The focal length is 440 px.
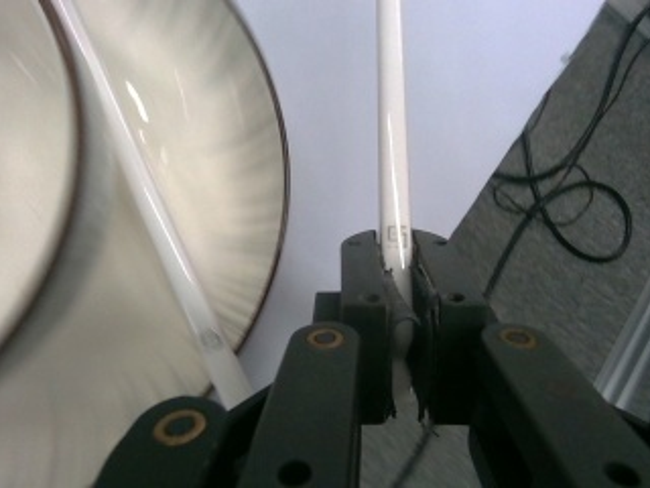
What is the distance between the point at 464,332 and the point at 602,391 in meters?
1.067

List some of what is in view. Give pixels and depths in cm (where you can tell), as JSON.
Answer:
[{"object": "white chopstick", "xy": [395, 131]}, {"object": "white plate", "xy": [222, 153], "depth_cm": 14.4}]

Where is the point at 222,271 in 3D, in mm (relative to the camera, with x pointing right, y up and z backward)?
(-31, -8, -138)

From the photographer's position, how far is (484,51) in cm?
18.0

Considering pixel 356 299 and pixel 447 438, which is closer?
pixel 356 299

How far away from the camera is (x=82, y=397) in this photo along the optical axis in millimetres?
132

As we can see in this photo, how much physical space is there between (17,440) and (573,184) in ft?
3.425

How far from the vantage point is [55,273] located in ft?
0.459

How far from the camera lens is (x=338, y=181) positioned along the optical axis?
16.4cm

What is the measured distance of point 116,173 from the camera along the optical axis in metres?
0.146

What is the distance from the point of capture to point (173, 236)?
14.4cm

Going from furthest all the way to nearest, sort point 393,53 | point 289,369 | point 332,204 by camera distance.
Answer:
point 332,204
point 393,53
point 289,369

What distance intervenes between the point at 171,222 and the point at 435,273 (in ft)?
0.305

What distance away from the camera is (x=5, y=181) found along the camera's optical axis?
140 mm

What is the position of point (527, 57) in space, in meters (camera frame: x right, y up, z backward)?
(0.087, 0.080, -0.183)

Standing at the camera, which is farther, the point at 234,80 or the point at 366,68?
the point at 366,68

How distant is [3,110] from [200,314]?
0.286ft

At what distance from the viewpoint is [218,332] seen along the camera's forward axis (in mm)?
130
